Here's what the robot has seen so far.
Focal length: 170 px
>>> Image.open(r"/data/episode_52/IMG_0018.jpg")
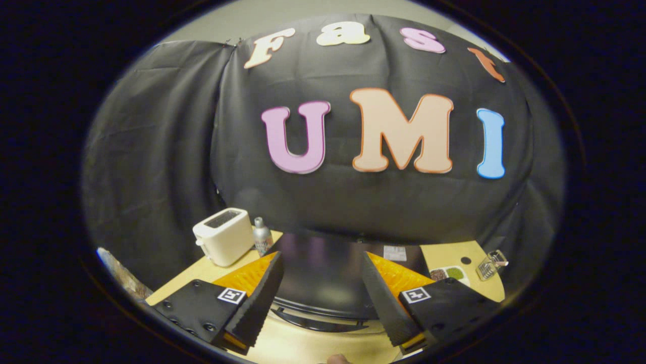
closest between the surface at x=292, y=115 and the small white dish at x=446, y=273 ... the small white dish at x=446, y=273
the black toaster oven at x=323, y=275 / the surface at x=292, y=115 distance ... 59.1 cm
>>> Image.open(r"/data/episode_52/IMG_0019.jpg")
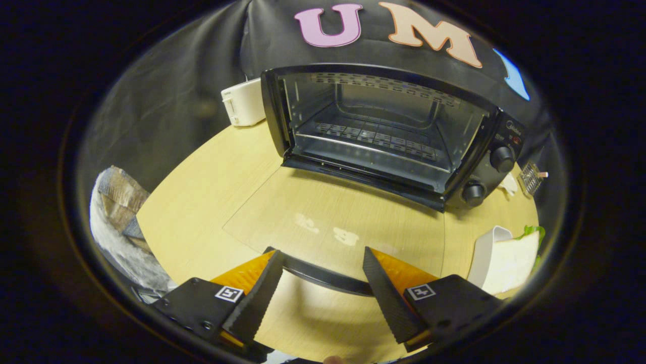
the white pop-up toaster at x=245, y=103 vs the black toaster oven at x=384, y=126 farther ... the white pop-up toaster
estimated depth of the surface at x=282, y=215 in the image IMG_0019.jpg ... 24.4 cm
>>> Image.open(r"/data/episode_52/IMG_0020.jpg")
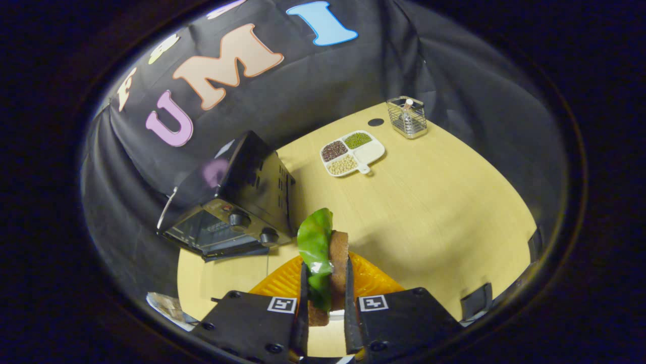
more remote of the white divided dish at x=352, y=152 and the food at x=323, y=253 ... the white divided dish
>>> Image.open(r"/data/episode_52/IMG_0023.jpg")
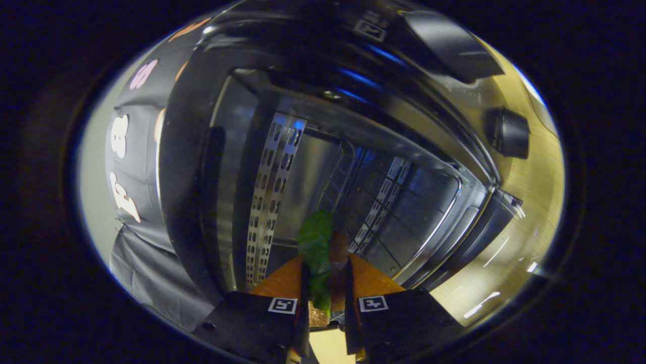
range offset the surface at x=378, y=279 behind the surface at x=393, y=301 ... 2.9 cm
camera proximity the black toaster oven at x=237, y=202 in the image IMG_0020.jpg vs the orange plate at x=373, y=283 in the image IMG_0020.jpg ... the orange plate
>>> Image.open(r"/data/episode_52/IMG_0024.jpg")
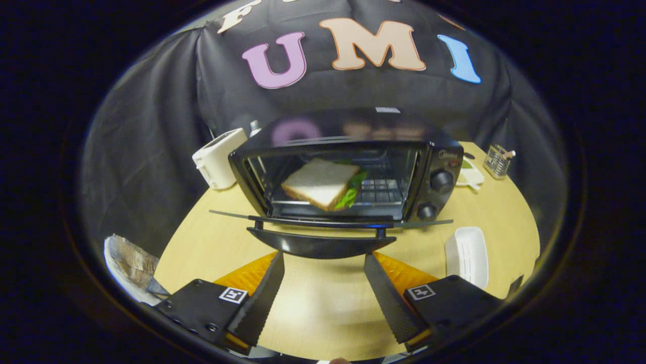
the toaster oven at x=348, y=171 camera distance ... 26.9 cm
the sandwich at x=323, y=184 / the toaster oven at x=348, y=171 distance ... 4.9 cm
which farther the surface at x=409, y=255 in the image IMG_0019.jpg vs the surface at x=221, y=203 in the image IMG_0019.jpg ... the surface at x=221, y=203 in the image IMG_0019.jpg
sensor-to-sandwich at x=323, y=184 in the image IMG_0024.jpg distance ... 25.7 cm
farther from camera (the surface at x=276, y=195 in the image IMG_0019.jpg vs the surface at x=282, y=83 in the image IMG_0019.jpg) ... the surface at x=276, y=195 in the image IMG_0019.jpg
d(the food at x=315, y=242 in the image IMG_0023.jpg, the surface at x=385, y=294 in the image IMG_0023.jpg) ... 6.7 cm
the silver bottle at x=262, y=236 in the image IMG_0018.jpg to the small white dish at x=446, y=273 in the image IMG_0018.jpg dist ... 61.7 cm
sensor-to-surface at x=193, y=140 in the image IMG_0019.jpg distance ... 55.0 cm
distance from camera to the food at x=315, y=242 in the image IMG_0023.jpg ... 11.7 cm
